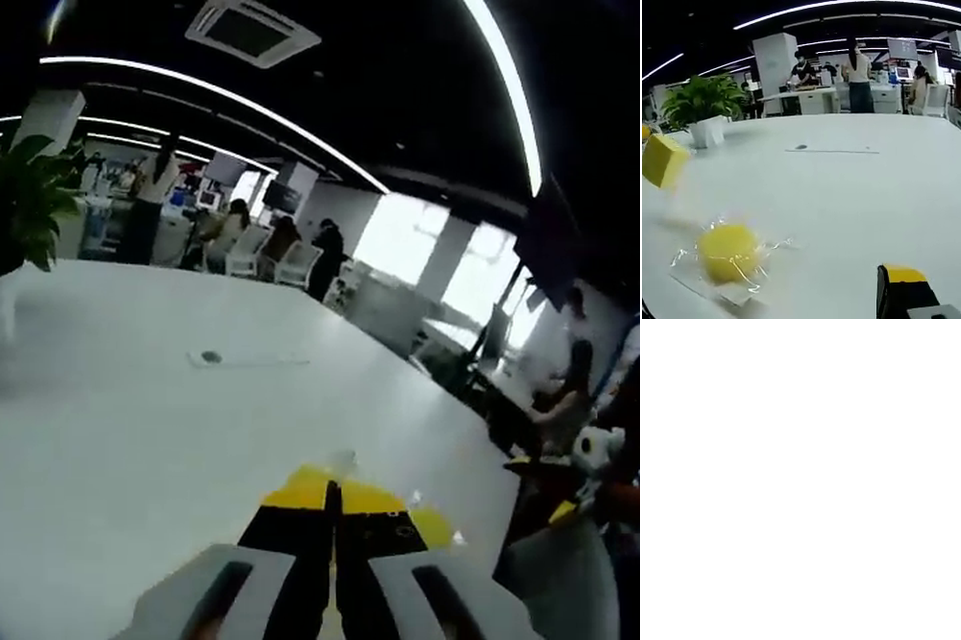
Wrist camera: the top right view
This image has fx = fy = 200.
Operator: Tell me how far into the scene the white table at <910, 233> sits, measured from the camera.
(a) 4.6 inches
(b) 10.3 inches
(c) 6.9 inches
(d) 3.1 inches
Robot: b
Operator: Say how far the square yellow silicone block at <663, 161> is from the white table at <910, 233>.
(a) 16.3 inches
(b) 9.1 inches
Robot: a
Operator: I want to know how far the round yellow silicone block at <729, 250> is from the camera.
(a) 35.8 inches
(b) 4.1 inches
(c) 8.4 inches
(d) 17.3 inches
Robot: c
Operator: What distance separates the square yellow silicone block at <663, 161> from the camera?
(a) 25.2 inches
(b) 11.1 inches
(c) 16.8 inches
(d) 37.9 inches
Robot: b
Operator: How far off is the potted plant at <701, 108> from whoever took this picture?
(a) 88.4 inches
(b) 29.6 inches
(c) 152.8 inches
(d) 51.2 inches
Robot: b
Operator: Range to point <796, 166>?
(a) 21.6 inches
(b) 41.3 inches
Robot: a
